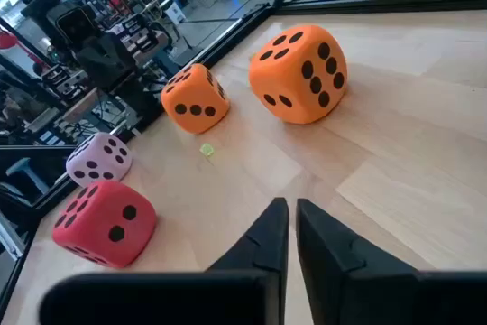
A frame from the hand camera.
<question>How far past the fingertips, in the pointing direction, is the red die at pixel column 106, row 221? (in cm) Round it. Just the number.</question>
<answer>18</answer>
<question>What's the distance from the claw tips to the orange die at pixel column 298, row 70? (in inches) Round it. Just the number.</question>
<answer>8</answer>
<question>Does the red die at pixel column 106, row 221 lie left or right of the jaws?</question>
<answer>left</answer>
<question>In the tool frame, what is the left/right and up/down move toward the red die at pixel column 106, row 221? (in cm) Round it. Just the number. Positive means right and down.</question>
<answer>(-19, 12)</answer>
